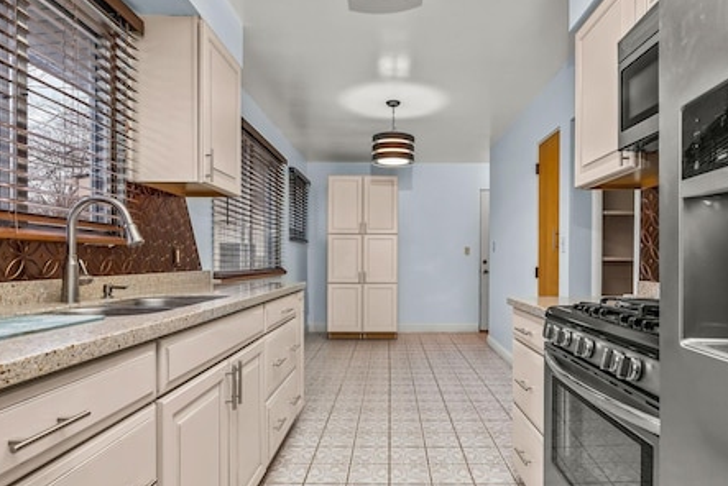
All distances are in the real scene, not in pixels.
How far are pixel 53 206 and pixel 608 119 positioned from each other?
7.14 feet

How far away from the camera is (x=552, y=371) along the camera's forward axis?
1634 millimetres

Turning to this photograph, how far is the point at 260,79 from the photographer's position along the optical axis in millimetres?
4122

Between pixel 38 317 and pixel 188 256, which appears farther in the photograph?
pixel 188 256

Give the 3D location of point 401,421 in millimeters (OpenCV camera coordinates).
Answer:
(253, 1167, 3189)

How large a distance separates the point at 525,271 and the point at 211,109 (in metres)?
3.18

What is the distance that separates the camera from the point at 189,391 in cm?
144

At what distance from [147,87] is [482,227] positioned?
5.39m

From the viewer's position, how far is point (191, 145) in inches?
97.6

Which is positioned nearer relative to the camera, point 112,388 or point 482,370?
point 112,388

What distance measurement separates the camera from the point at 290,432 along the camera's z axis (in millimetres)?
2974

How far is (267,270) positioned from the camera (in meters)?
4.95

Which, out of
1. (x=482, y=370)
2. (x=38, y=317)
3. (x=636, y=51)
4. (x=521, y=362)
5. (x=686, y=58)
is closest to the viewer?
(x=686, y=58)

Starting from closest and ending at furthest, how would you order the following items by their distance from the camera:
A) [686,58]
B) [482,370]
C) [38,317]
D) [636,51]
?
[686,58]
[38,317]
[636,51]
[482,370]

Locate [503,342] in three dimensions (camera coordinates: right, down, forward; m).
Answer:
(1.47, 1.05, 5.08)

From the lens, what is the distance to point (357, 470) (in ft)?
8.02

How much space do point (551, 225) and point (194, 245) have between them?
2748mm

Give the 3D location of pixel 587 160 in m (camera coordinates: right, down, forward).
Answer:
(1.01, -0.37, 2.19)

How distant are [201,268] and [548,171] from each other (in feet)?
9.27

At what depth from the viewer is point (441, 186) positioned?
715 centimetres

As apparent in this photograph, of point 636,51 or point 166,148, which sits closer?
point 636,51

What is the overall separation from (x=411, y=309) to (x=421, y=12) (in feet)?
15.8

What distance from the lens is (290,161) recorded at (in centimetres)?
621
